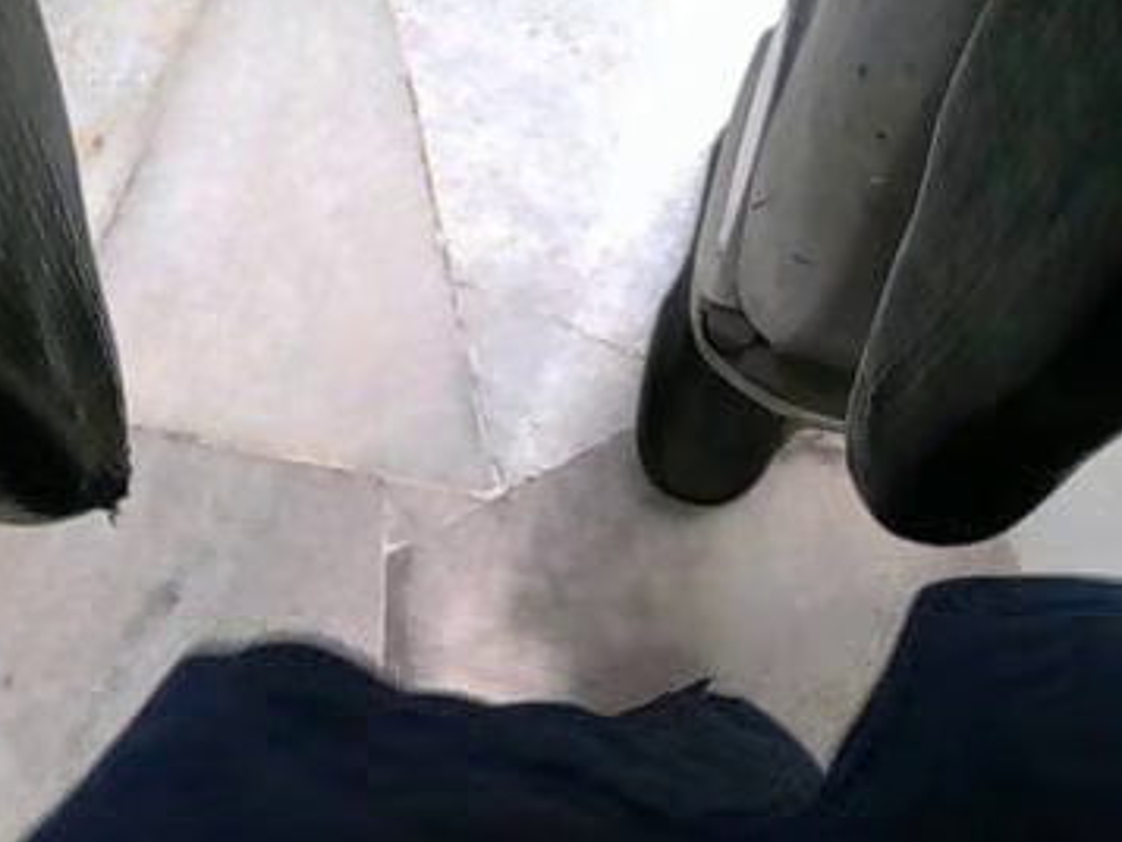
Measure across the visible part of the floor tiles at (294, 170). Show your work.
True size ≈ 15.1 cm
Endpoints: (120, 208), (421, 144)
Size in pixels = √((421 - 120)² + (208 - 144)²) = 308 px
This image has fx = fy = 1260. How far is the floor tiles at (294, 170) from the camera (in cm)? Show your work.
Depth = focal length · true size / size in pixels = 1260 · 15.1 / 308 = 61.8 cm
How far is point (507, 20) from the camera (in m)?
0.604
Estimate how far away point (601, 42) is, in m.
0.601
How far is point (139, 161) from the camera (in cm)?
61.4
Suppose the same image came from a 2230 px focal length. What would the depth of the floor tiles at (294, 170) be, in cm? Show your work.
Depth = focal length · true size / size in pixels = 2230 · 15.1 / 308 = 109.3 cm
